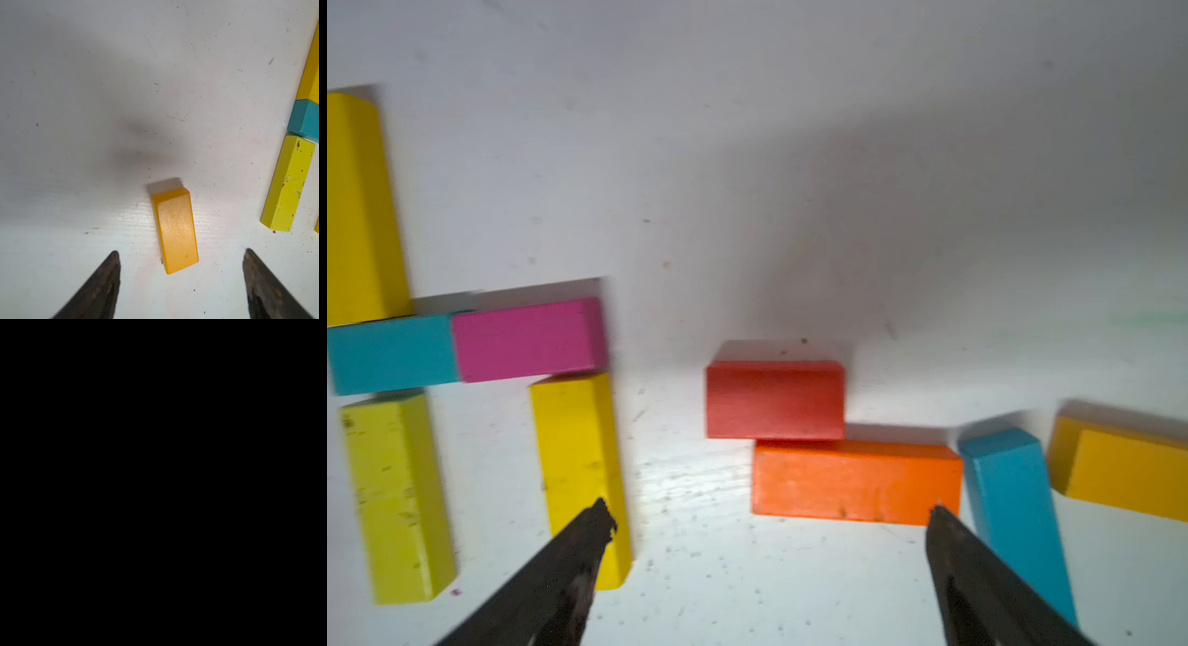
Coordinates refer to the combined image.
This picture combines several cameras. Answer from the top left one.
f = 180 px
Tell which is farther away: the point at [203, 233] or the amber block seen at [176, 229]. The point at [203, 233], it's more distant.
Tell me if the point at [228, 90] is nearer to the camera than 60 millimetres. nope
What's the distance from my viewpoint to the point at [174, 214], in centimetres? 13.9 centimetres.
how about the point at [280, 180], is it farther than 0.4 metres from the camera nope
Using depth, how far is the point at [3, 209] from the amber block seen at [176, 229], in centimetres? It comes to 11.6 centimetres.
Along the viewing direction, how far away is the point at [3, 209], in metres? It's roughly 0.129 metres from the lens.
